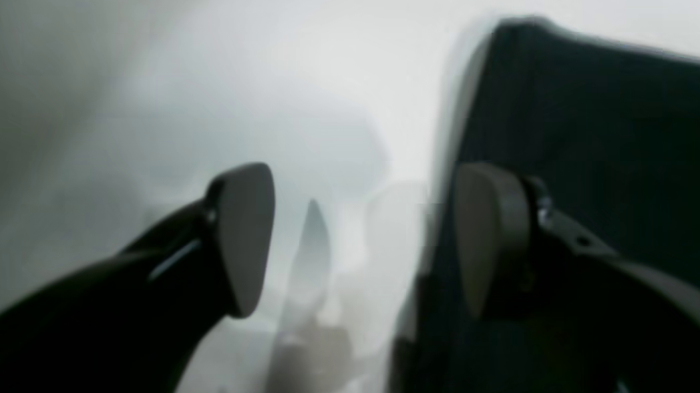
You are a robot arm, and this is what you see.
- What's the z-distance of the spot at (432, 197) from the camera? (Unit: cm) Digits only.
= 15.7
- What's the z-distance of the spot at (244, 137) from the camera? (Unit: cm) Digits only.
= 16.3
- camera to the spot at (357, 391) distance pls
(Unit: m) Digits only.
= 0.162
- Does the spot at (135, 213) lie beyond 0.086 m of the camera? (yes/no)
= yes
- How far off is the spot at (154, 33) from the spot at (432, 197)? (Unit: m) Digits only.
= 0.145
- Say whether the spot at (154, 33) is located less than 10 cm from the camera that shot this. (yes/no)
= no
